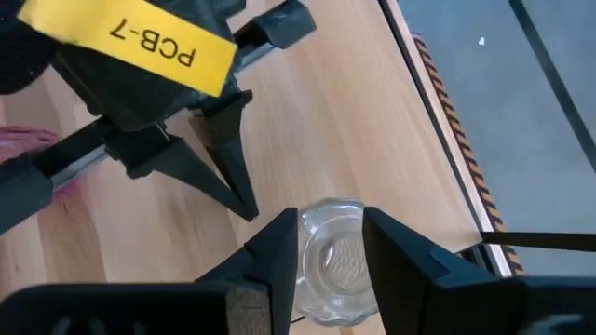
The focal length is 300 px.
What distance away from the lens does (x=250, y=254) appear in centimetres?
6.9

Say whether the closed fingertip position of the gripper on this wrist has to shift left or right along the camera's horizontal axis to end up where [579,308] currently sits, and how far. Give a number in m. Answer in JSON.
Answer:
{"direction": "right", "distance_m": 0.021}

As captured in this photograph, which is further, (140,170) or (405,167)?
(405,167)

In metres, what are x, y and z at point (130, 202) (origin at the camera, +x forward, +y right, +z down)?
(0.271, -0.157, 0.032)

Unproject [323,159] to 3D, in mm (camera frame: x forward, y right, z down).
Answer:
(255, 16, -7)

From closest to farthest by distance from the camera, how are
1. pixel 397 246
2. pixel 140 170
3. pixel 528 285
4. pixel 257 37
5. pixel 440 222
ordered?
pixel 528 285 → pixel 397 246 → pixel 140 170 → pixel 257 37 → pixel 440 222

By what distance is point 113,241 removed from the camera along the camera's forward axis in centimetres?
26.2

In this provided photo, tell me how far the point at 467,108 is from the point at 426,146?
1.259 metres

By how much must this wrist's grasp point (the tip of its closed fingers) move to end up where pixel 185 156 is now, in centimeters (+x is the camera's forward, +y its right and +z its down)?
(4.0, -6.9, -2.4)

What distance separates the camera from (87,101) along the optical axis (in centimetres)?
13.2

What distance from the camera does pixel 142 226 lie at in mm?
268

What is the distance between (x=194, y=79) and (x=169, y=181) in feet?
0.731

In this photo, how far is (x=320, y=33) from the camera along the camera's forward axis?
281 millimetres

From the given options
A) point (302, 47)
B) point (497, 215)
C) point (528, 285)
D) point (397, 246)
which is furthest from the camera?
point (497, 215)

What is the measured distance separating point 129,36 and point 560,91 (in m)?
1.875

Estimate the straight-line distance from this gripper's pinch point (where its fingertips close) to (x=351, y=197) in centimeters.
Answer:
14.4

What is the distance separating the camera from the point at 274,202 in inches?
9.54

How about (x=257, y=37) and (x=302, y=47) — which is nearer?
(x=257, y=37)

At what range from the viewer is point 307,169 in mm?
252

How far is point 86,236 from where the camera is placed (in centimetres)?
26.0

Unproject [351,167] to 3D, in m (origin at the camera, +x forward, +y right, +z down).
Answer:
(0.256, 0.040, 0.001)

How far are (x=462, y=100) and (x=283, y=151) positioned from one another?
134.2 centimetres

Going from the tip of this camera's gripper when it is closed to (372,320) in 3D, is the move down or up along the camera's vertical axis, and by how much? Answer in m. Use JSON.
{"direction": "down", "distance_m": 0.121}

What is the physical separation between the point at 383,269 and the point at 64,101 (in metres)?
0.330

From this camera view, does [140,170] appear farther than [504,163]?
No

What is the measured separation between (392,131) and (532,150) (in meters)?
1.416

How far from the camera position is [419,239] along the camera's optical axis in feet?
0.252
